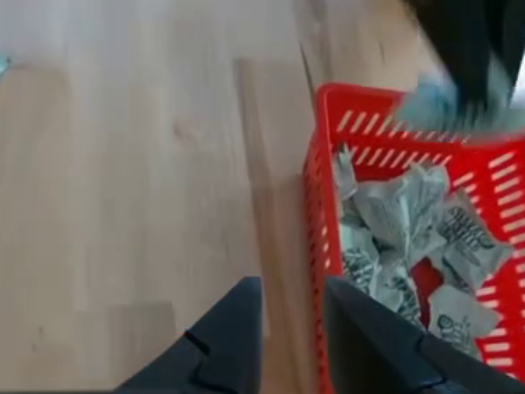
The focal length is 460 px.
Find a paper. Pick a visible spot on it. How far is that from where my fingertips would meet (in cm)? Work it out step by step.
Where the fingertips would meet: at (303, 302), depth ≈ 10.9 cm
Paper: at (464, 322), depth ≈ 21.5 cm
Ahead = object depth − fingertip depth = 21.5 − 10.9 = 10.6 cm
Right of the fingertips ≈ 8.7 cm
Down from the fingertips ≈ 2.8 cm
Straight-line distance = √(ahead² + right² + down²) = √(10.6² + 8.7² + 2.8²) = 14.0 cm
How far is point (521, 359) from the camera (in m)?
0.210
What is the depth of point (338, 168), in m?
0.223
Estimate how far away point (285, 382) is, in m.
0.206
